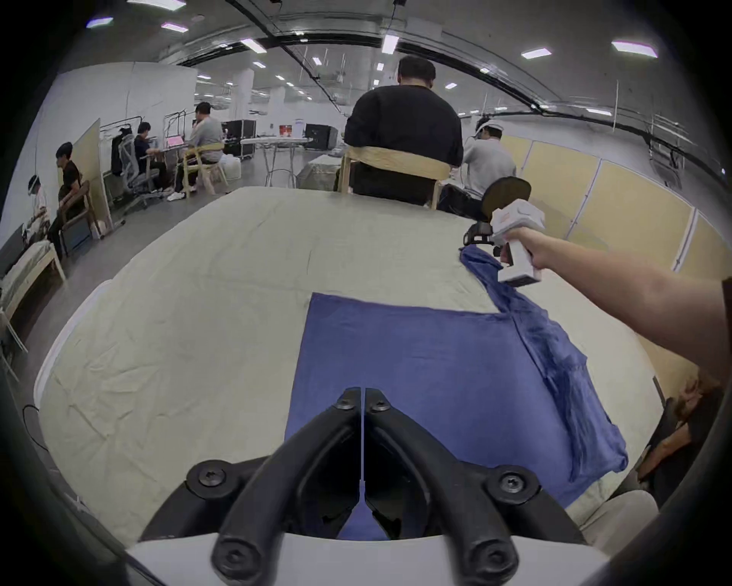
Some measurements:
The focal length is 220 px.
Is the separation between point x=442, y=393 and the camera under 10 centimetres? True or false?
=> false
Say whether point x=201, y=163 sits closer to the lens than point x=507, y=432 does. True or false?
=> false
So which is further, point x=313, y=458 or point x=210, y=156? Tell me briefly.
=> Of point x=313, y=458 and point x=210, y=156, the one with the larger depth is point x=210, y=156.
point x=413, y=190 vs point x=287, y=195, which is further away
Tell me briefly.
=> When point x=413, y=190 and point x=287, y=195 are compared by camera distance, the farther is point x=413, y=190.
